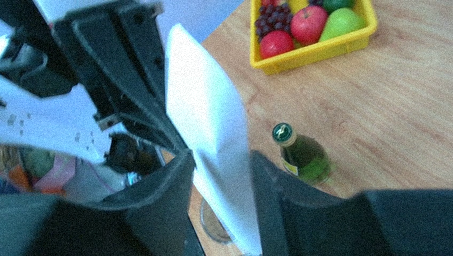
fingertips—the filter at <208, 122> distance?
Looks like 1.3 in.

